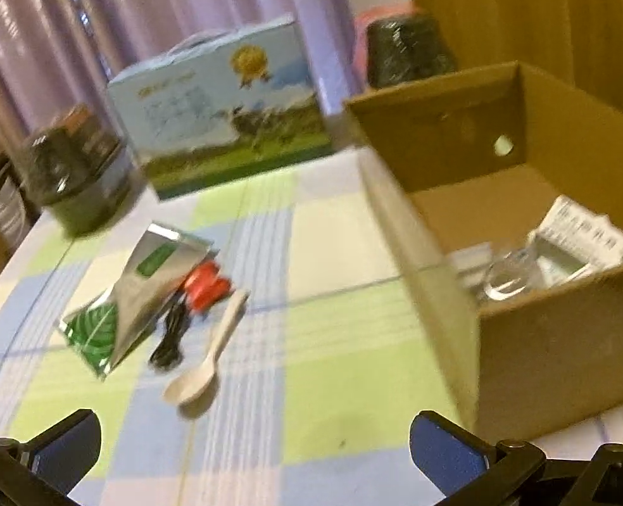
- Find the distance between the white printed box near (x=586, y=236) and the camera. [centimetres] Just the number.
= 29.1
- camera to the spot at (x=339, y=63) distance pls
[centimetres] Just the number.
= 149.6
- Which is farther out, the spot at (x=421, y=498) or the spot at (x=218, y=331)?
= spot at (x=218, y=331)
